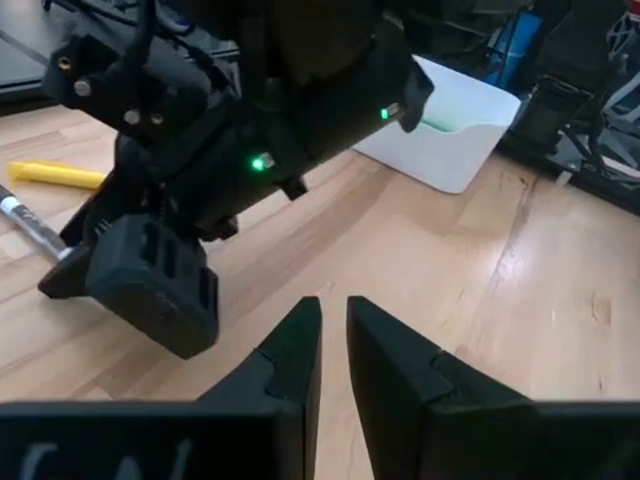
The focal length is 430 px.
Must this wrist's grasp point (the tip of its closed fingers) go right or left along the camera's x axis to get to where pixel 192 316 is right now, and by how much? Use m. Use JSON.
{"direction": "left", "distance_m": 0.056}

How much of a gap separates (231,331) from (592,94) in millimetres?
491

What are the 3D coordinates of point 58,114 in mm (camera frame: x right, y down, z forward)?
(-228, -110, 362)

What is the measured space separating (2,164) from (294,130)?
0.243 metres

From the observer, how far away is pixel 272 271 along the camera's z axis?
0.937 ft

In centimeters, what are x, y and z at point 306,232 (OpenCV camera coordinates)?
(-1.1, -0.5, 32.8)

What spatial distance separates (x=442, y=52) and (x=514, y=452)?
0.177 m

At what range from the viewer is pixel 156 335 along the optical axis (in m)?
0.172

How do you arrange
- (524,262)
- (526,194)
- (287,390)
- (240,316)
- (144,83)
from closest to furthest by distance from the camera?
(287,390)
(144,83)
(240,316)
(524,262)
(526,194)

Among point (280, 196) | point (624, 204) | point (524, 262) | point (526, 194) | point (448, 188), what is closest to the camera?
point (280, 196)

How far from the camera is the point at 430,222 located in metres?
0.391

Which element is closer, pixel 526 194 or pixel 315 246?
pixel 315 246

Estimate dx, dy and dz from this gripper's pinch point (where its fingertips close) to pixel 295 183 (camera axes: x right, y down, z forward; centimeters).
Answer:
(-1.6, -4.7, 9.6)

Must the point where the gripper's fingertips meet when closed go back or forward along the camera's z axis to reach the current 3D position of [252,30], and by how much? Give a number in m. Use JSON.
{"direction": "forward", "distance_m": 0.025}

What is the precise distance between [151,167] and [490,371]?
22.8 centimetres

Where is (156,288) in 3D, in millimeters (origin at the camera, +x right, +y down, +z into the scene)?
(-62, 19, 161)

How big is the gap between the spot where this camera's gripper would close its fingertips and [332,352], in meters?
0.145

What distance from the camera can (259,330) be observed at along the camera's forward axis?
0.245 metres

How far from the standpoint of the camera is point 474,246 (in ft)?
1.243

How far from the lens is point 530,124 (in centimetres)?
54.9

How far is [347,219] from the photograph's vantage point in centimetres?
35.9

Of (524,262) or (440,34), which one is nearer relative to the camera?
(440,34)

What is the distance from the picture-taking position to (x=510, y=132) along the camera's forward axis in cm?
57.0

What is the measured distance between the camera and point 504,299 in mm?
333

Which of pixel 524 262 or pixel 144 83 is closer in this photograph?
pixel 144 83

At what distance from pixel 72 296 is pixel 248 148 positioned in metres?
0.129

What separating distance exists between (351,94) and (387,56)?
0.020m
